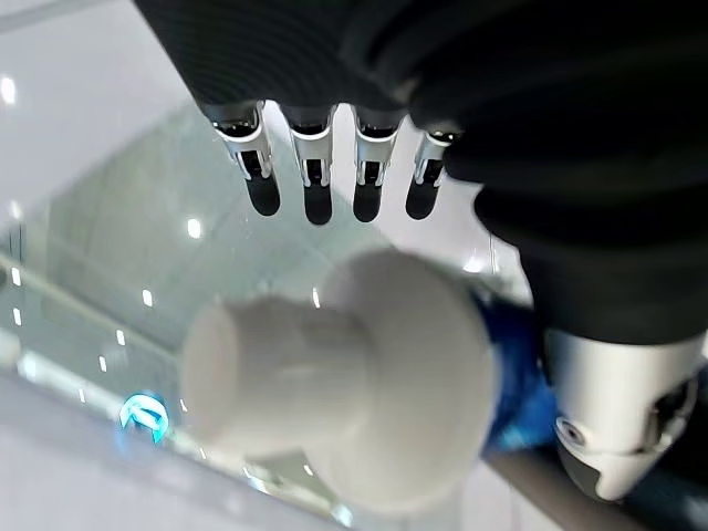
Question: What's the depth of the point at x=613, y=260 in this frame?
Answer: About 8.6 centimetres.

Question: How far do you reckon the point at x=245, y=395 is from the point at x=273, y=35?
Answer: About 9.7 centimetres.

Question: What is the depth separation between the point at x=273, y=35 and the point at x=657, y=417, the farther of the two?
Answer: About 7.5 centimetres.

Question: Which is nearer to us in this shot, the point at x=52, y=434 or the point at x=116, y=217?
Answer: The point at x=52, y=434.

